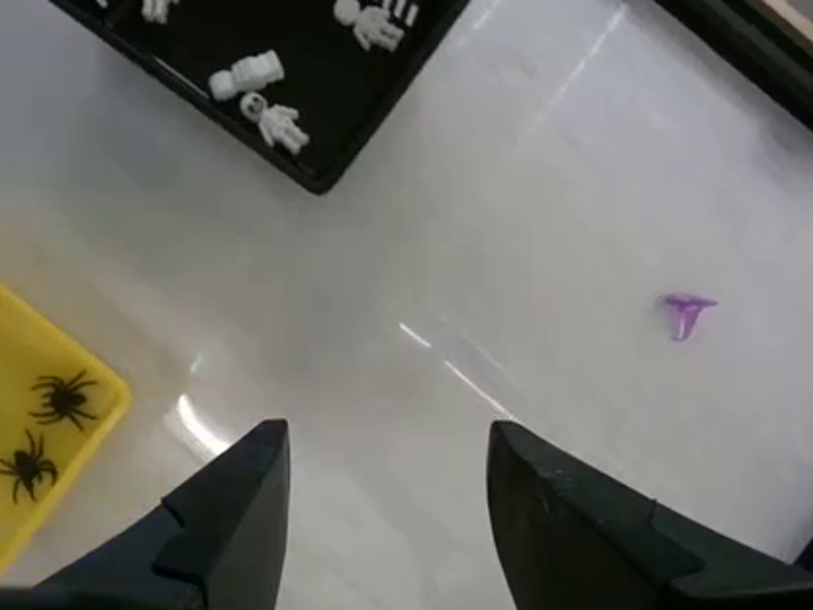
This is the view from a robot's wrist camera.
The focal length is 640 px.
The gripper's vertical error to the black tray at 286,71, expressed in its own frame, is 7.4cm up.
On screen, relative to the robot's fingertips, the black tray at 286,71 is higher.
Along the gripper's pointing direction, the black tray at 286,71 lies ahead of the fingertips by 23.9cm.
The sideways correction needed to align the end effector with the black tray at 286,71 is 3.7cm left.
